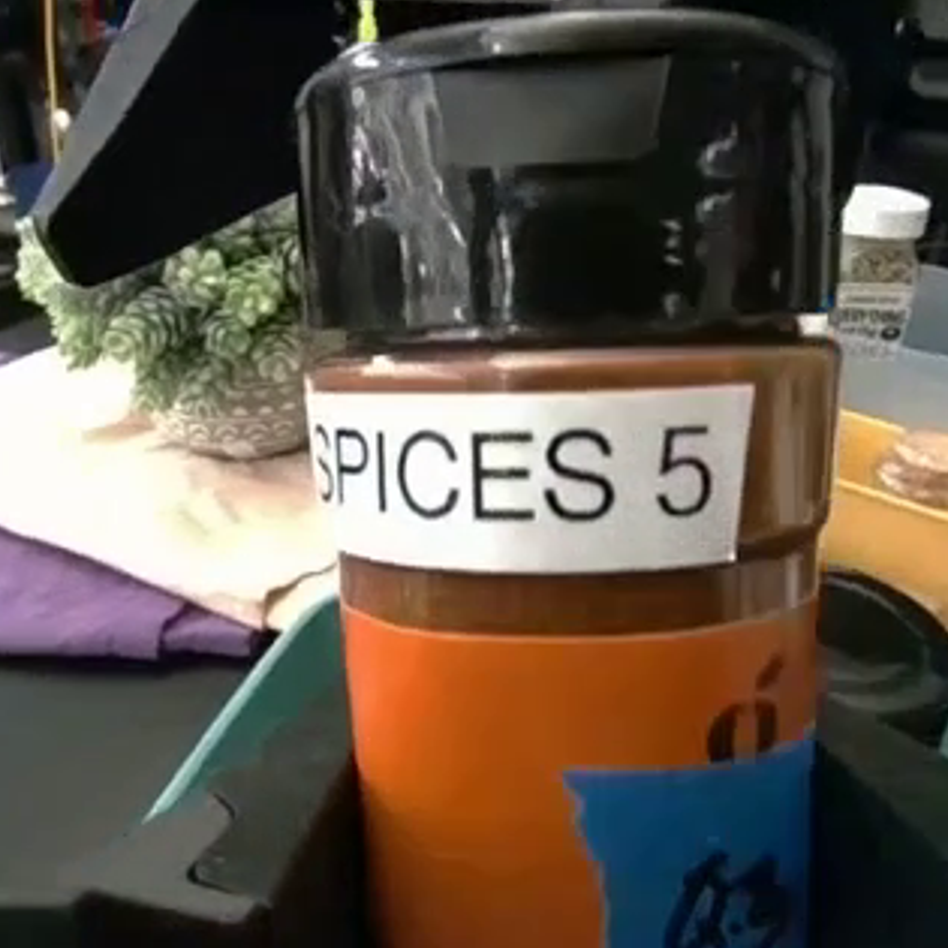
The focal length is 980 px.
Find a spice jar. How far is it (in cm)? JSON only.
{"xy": [567, 164], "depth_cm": 6.4}
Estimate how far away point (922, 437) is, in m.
0.330
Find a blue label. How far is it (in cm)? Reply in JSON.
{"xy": [693, 832], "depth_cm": 7.1}
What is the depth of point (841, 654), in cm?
16.6
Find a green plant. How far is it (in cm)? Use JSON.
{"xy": [197, 320], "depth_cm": 35.8}
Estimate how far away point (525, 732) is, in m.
0.069
